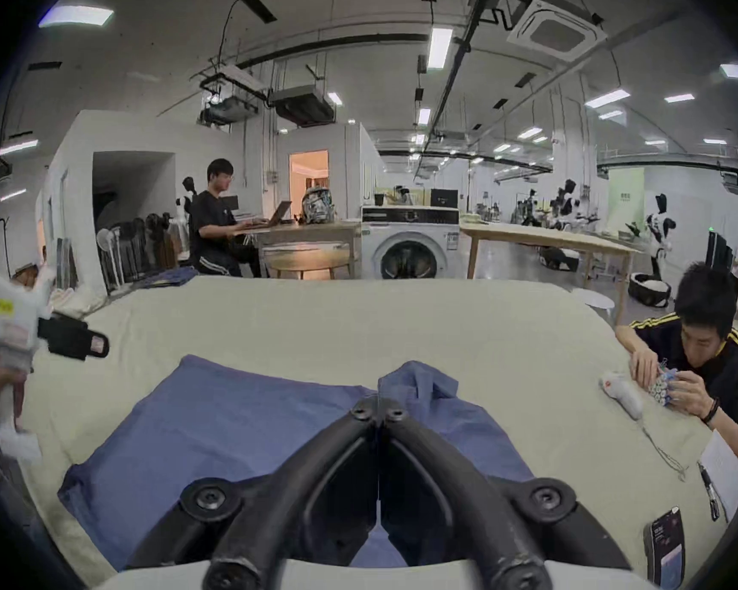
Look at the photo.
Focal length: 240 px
Range to the surface at x=292, y=337?
[A] 57 centimetres [B] 39 centimetres
Answer: A
Is the surface at x=444, y=156 nearer to the camera than the surface at x=297, y=268, or the other way round?
[A] the surface at x=297, y=268 [B] the surface at x=444, y=156
Answer: A
Please tell me the depth of the surface at x=221, y=235 as seen from the camera.
[A] 293 centimetres [B] 155 centimetres
Answer: B
Along the viewing direction, how far away is the surface at x=243, y=433?
[A] 17 centimetres [B] 55 centimetres [C] 30 centimetres [D] 9 centimetres
Answer: C
Depth-wise, the surface at x=420, y=135 or the surface at x=352, y=155: which comes first?
[A] the surface at x=420, y=135 [B] the surface at x=352, y=155
Answer: B
